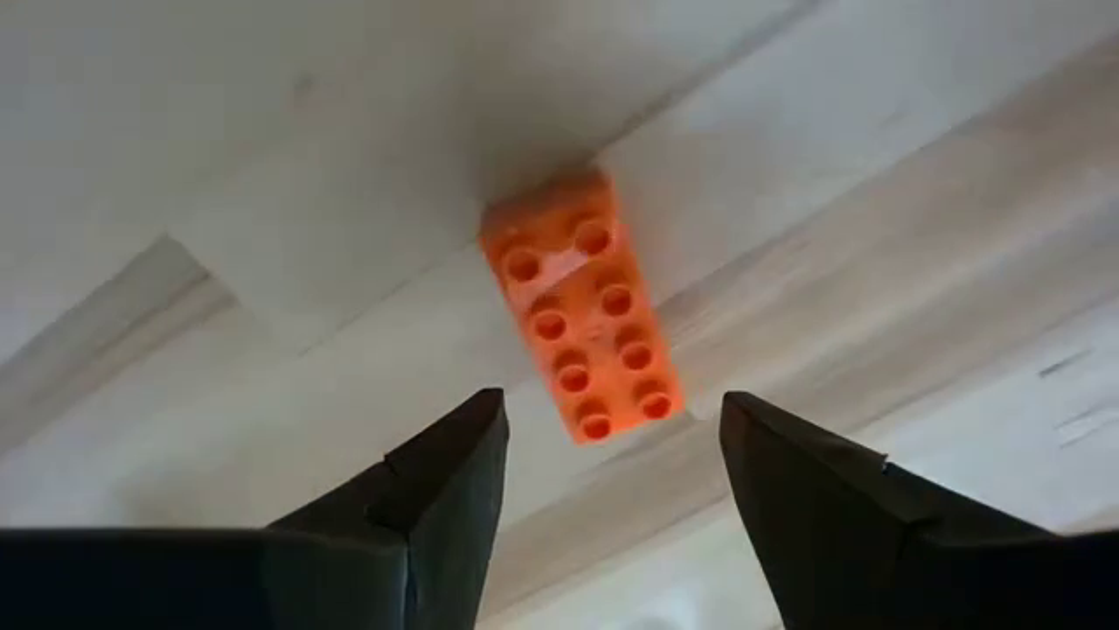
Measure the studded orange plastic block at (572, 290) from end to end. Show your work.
Physical size ~ 6.4 cm
Opposite edges: (538, 190), (620, 430)
Size in the image = sqrt((620 - 538)**2 + (430 - 190)**2) = 254 px
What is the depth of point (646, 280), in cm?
15.4
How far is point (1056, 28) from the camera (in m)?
0.131
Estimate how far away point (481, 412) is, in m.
0.096
